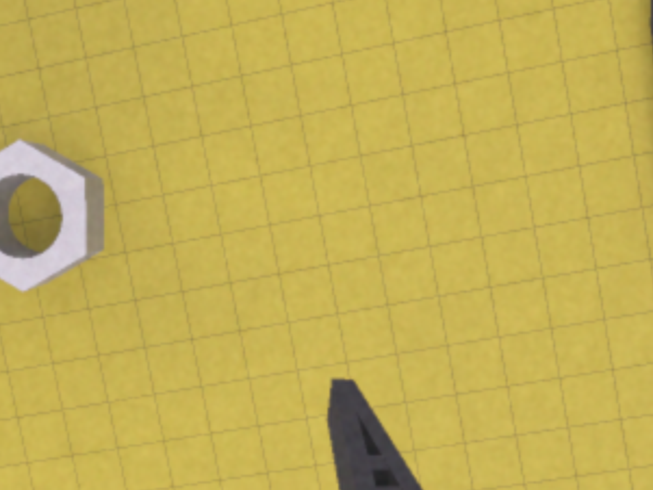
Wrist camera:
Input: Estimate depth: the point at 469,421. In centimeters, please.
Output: I'd estimate 23.2 cm.
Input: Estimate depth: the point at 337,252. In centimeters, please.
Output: I'd estimate 22.6 cm.
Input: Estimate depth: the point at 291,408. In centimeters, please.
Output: I'd estimate 22.9 cm.
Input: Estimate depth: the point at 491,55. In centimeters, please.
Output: I'd estimate 22.4 cm.
